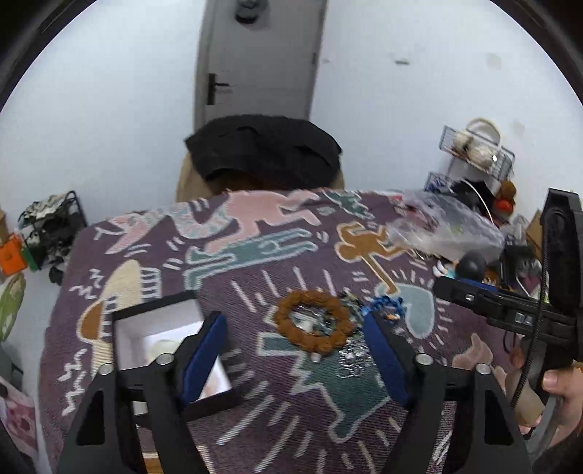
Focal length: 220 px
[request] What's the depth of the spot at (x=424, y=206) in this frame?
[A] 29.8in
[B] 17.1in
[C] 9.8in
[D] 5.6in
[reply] [B] 17.1in
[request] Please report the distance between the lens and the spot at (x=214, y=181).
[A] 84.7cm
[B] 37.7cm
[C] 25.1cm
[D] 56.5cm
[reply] [D] 56.5cm
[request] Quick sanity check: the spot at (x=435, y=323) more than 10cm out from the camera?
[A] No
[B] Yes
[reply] [B] Yes
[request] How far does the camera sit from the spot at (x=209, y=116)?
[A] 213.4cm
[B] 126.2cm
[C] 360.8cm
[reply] [B] 126.2cm
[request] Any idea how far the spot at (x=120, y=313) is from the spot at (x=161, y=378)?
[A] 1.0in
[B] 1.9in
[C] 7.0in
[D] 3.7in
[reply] [C] 7.0in
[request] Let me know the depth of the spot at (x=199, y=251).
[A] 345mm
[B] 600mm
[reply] [A] 345mm
